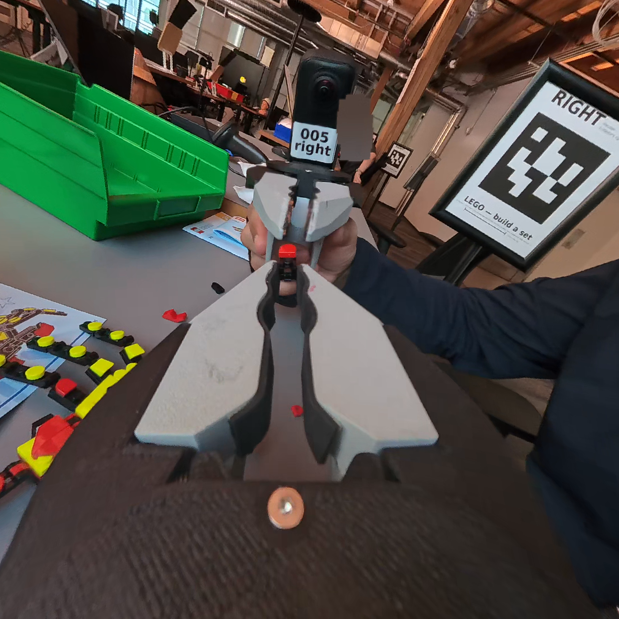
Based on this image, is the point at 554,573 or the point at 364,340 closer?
the point at 554,573

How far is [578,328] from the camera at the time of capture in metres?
0.354

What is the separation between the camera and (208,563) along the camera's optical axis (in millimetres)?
45

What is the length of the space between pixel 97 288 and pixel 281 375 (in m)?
0.168

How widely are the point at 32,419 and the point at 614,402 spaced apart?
41.9 centimetres

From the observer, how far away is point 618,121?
566mm

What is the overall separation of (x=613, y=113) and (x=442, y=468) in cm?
80.6

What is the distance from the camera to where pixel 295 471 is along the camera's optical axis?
0.637 feet

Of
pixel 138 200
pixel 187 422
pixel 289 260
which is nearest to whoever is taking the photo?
pixel 187 422

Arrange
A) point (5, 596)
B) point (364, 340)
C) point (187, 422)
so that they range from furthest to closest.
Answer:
1. point (364, 340)
2. point (187, 422)
3. point (5, 596)

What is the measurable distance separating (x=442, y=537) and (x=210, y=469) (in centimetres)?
4.0

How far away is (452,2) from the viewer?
2.799 m

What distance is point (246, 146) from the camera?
2.325ft

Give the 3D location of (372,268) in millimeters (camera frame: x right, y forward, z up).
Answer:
(70, 356, 48)

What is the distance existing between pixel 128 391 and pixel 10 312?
193 millimetres

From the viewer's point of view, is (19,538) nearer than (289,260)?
Yes

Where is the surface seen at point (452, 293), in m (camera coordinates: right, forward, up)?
(0.176, 0.398, 0.021)

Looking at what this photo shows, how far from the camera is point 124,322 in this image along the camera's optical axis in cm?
22.4

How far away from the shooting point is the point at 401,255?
3976 mm

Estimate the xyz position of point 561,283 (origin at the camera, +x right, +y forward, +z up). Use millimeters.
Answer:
(292, 381, 32)

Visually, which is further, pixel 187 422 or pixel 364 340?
pixel 364 340

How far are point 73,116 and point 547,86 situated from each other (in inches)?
32.05

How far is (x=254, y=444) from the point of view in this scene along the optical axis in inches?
3.06
